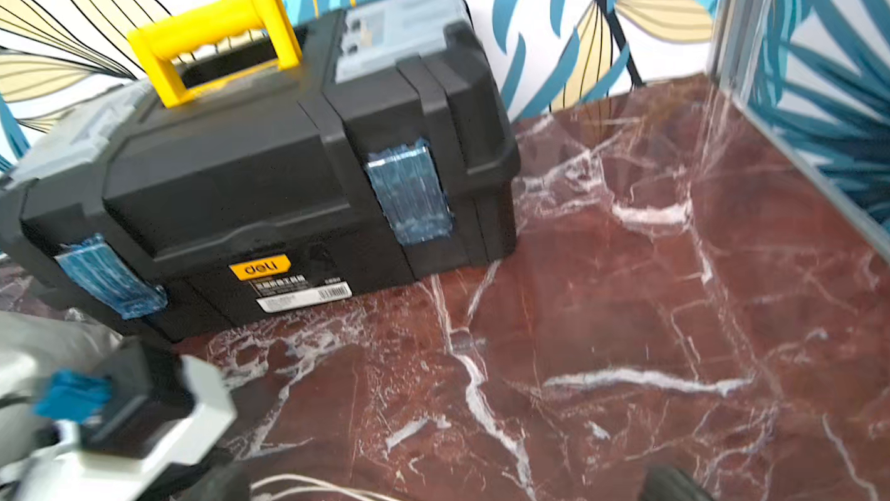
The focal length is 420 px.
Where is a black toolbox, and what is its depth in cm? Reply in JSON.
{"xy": [191, 219], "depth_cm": 32.2}
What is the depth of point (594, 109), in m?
0.505
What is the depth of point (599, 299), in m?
0.343
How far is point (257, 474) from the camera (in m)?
0.322
